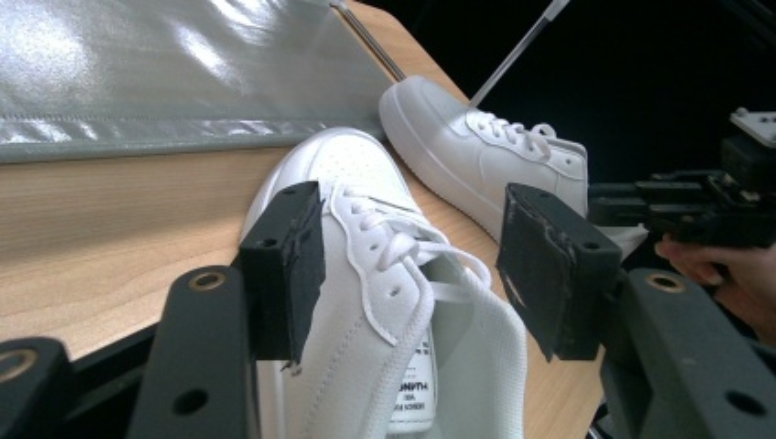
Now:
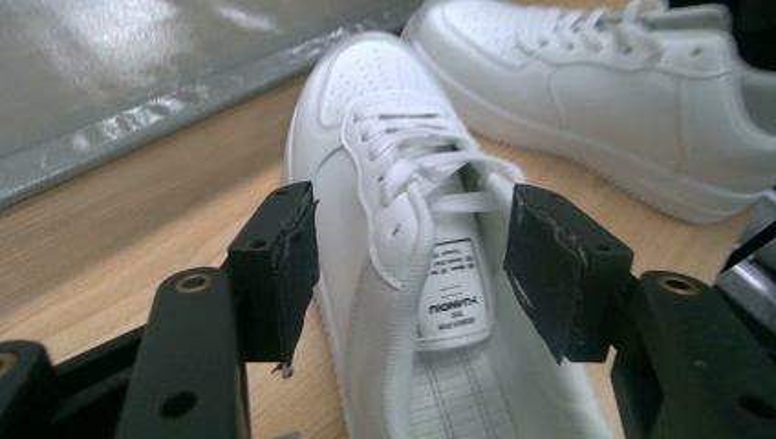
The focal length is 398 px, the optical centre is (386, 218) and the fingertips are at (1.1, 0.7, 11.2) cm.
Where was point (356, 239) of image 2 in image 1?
[343, 297]
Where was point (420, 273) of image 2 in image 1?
[419, 332]
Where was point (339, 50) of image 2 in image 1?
[331, 135]
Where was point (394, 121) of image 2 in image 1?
[381, 205]
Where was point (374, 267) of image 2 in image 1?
[368, 323]
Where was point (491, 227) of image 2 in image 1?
[450, 318]
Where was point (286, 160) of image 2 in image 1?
[251, 214]
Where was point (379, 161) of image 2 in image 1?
[371, 233]
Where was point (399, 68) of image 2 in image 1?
[381, 166]
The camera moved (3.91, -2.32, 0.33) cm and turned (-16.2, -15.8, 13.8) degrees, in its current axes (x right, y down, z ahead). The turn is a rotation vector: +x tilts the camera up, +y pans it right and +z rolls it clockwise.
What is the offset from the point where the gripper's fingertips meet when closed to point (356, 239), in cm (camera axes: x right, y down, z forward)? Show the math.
In image 1: (343, 297)
Lens distortion: small
Without the rotation = (343, 297) rotated by (16.2, 15.8, -13.8) degrees = (460, 179)
Disparity in x = 460 - 356 = 104 px
Pixels from centre = 460 - 386 = 74 px
Depth = (focal length · move right - pixels from centre · move ahead) / disparity = (398 · 3.91 - 74 · 0.33) / 104 = (1556.18 - 24.42) / 104 = 1531.76 / 104 = 14.7 cm
Right of the camera = (x - centre x) · depth / focal length = (356 - 386) · 14.7 / 398 = -1.1 cm
Down from the camera = (y - centre y) · depth / focal length = (239 - 218) · 14.7 / 398 = 0.8 cm
From the fingertips = (right, down, depth) - fingertips = (-1.1, 0.8, 14.7) - (1.1, 0.7, 11.2) = (-2.2, 0.1, 3.5) cm
Between the fingers? no
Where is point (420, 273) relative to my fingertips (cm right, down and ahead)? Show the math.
In image 1: (419, 332)
Lens distortion: small
Without the rotation = (419, 332) rotated by (16.2, 15.8, -13.8) degrees = (545, 196)
Disparity in x = 545 - 420 = 125 px
Pixels from centre = 545 - 386 = 159 px
Depth = (focal length · move right - pixels from centre · move ahead) / disparity = (398 · 3.91 - 159 · 0.33) / 125 = (1556.18 - 52.47) / 125 = 1503.71 / 125 = 12.0 cm
Right of the camera = (x - centre x) · depth / focal length = (420 - 386) · 12.0 / 398 = 1.0 cm
Down from the camera = (y - centre y) · depth / focal length = (273 - 218) · 12.0 / 398 = 1.7 cm
From the fingertips = (right, down, depth) - fingertips = (1.0, 1.7, 12.0) - (1.1, 0.7, 11.2) = (-0.1, 1.0, 0.8) cm
Between the fingers? maybe
